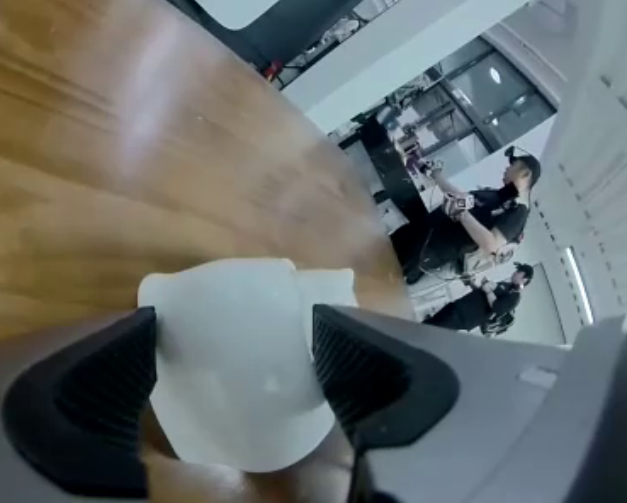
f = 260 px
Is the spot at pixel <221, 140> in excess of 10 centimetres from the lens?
yes
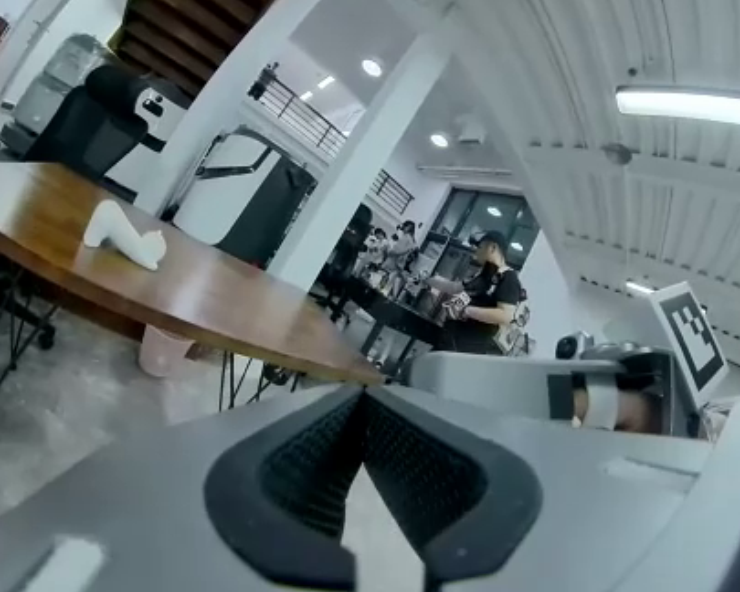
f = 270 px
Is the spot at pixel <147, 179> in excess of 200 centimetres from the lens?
no
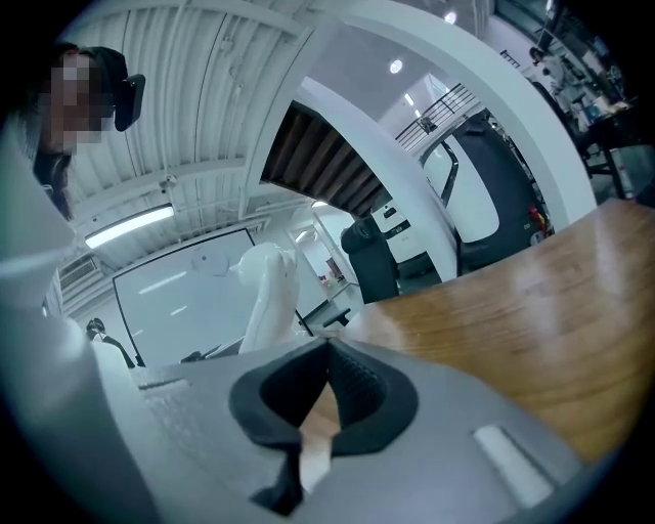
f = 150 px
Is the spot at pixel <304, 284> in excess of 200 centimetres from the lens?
yes
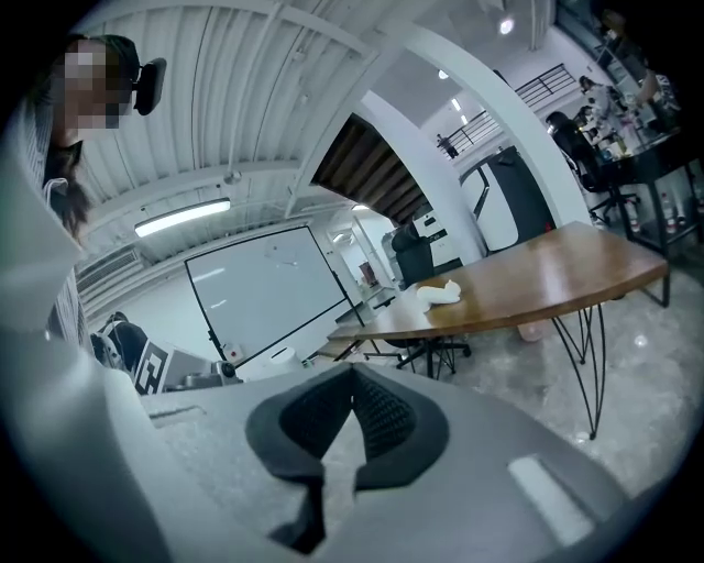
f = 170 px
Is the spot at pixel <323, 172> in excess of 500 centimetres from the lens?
no
